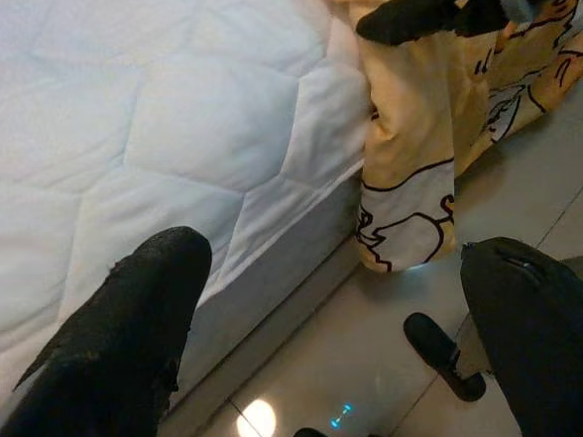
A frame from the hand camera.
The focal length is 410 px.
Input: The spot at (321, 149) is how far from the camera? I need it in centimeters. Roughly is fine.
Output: approx. 35 cm
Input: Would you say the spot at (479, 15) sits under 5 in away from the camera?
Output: no
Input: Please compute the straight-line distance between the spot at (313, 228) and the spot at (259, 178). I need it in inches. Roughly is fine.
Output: approx. 5 in
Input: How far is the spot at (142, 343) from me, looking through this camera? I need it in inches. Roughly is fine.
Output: approx. 3 in
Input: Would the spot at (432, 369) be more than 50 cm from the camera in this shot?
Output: yes
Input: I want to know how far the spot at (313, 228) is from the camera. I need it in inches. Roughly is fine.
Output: approx. 17 in
